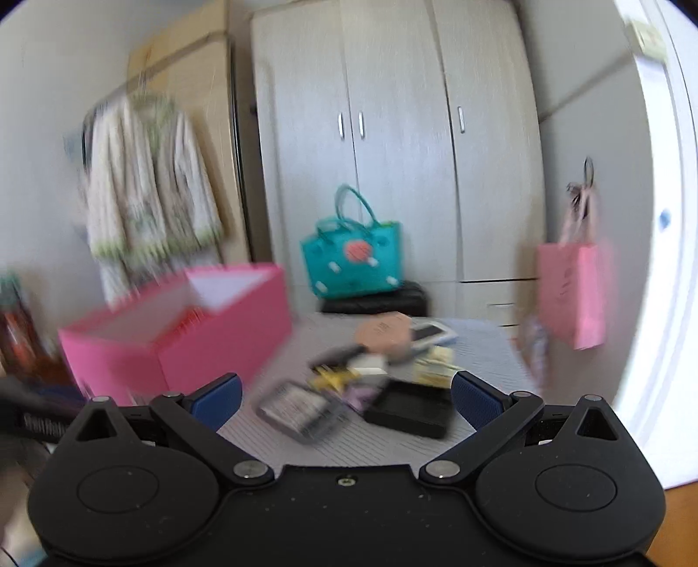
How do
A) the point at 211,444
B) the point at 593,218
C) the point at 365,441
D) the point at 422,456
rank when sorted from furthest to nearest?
the point at 593,218 → the point at 365,441 → the point at 422,456 → the point at 211,444

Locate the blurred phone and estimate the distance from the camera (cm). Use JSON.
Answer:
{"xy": [297, 410], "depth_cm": 30.7}

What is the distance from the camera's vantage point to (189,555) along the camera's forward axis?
0.110 feet

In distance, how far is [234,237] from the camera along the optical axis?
4.512 feet

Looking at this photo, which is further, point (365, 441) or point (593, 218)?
point (593, 218)

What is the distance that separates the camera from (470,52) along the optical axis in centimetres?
87.7

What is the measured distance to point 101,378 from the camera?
279 millimetres

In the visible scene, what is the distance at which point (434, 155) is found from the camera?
1.041 metres

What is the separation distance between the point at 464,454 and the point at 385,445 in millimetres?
231

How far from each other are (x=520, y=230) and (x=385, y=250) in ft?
1.818

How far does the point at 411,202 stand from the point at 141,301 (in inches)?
37.54

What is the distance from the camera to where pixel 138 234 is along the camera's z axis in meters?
0.970

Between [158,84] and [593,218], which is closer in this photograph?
[593,218]

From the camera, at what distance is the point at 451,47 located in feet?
2.896

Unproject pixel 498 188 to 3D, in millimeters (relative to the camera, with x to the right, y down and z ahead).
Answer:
(566, -421, 1041)

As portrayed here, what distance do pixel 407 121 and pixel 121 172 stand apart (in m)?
1.031

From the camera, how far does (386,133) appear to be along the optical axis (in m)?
1.041

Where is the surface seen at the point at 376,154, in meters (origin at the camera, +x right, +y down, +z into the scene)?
(0.114, -0.532, 1.074)
